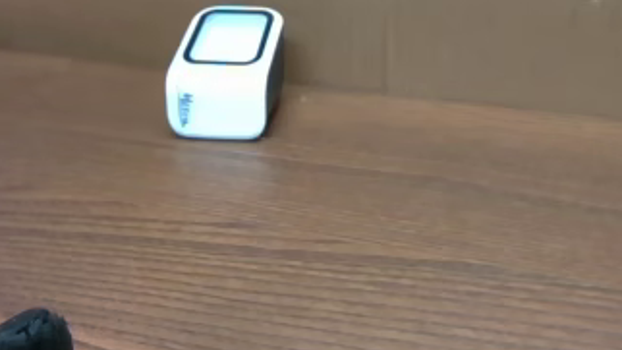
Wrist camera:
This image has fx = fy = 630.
<question>How much distance separates the camera from the point at (12, 217)?</question>
<answer>48.1 cm</answer>
<question>What distance is the point at (497, 304) from the camera at?</question>
<answer>37.5 cm</answer>
<question>How far from the camera would you say the point at (366, 186) is?</question>
<answer>49.7 cm</answer>
